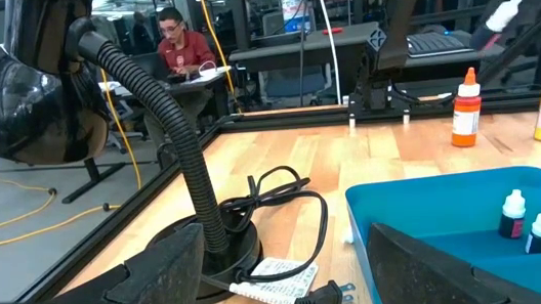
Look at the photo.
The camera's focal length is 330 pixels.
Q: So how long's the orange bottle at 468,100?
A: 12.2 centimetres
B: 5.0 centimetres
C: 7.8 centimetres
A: A: 12.2 centimetres
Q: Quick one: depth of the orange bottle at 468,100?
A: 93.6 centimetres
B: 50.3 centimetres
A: B: 50.3 centimetres
